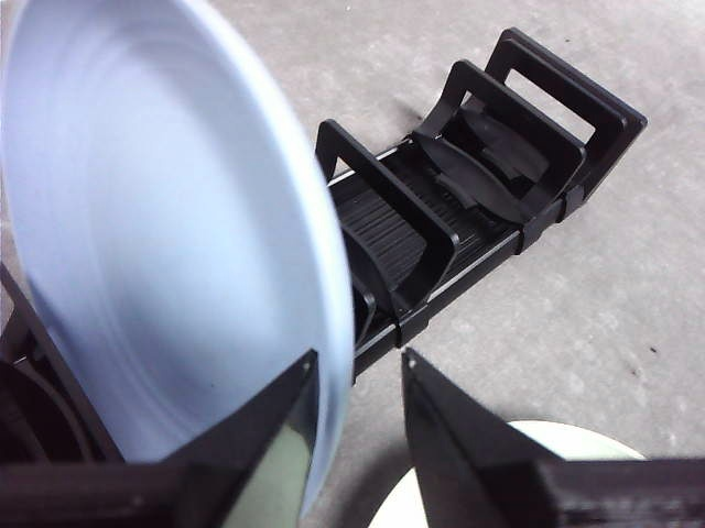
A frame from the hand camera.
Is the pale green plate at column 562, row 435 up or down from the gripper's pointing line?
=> down
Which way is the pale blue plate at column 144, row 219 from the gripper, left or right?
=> left
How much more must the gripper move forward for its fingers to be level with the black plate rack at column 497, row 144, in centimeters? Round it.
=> 25 centimeters
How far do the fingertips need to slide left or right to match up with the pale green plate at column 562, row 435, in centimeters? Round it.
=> right 10 centimeters
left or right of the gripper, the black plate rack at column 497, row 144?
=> right
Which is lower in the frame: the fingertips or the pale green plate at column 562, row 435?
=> the pale green plate at column 562, row 435
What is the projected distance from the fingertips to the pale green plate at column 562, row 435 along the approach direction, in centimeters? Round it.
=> 9 centimeters
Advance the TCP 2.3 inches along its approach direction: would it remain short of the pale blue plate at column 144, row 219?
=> yes
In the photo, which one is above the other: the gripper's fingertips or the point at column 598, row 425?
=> the gripper's fingertips
